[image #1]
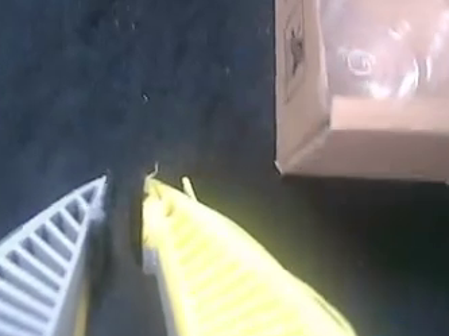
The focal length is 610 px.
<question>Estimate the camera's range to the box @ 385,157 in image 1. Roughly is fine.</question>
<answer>roughly 16 cm</answer>
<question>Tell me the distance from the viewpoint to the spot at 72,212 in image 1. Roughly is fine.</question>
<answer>roughly 13 cm</answer>
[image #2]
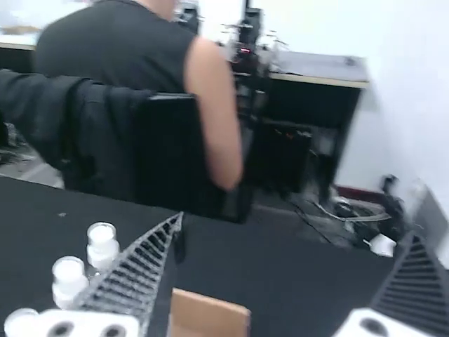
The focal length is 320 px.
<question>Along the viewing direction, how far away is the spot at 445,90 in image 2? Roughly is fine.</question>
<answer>roughly 110 cm</answer>
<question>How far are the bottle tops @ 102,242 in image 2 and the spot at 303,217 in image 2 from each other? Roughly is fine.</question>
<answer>roughly 138 cm</answer>
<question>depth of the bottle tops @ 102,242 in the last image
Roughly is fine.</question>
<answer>roughly 26 cm</answer>
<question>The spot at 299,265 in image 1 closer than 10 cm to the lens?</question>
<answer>no</answer>
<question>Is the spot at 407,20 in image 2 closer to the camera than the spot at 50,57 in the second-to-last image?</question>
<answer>no</answer>
